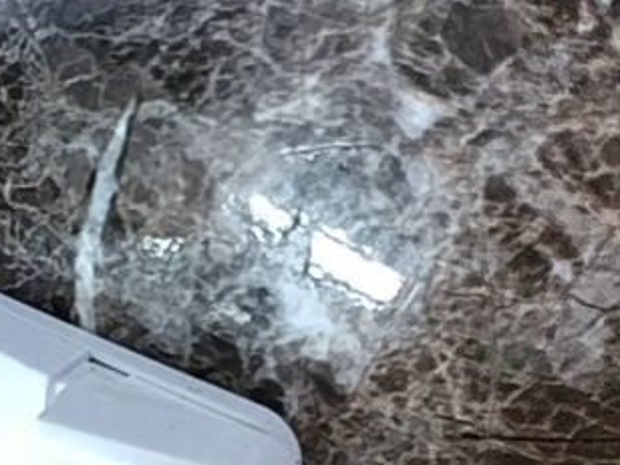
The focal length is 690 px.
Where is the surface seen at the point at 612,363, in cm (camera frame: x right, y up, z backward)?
(3.6, -1.5, -7.6)

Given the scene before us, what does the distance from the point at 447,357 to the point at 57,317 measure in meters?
0.07

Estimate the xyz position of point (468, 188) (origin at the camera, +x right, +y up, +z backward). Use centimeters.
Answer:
(1.8, 0.5, -7.8)

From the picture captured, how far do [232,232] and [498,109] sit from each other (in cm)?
3.9

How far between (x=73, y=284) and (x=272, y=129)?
0.05 metres

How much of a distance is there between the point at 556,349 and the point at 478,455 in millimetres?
18

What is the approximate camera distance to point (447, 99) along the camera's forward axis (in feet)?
0.25

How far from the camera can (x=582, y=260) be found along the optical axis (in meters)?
0.07

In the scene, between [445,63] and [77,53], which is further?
[77,53]

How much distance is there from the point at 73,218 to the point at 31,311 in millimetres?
19

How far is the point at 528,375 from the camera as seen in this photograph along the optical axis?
0.265 ft

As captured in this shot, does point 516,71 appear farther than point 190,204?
No

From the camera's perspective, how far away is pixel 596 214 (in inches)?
2.87

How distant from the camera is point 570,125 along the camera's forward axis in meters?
0.07

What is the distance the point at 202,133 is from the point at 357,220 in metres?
0.02

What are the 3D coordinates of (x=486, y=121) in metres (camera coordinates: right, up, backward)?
(0.020, 0.012, -0.076)

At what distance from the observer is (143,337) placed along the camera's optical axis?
0.10 meters

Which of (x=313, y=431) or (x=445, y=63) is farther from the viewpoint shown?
(x=313, y=431)

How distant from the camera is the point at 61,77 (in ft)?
0.32

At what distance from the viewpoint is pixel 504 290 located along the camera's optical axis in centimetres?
8.0

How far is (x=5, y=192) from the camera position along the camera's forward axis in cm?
11.0
